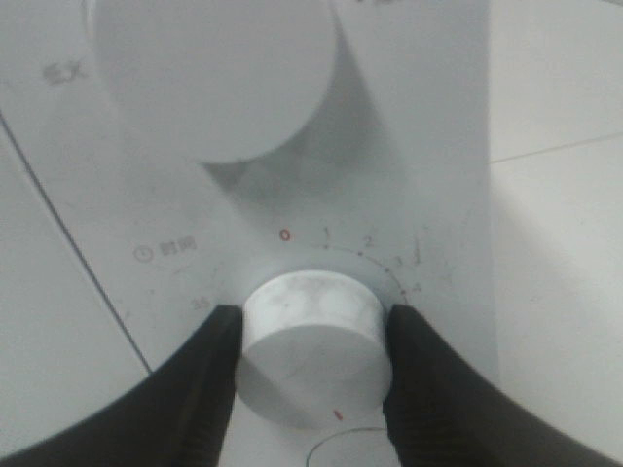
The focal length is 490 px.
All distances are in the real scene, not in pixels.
How much distance lies between point (175,453) and point (336,108), point to point?
Answer: approximately 66 millimetres
Need depth of point (257,303) from the camera.
Answer: approximately 109 millimetres
What depth would a depth sensor at the camera report for point (175,453)?
Answer: approximately 79 millimetres
Camera distance of point (448,269)?
Answer: approximately 116 millimetres
is point (106,308) behind point (336,108) depth-wise
Yes or no?
Answer: yes
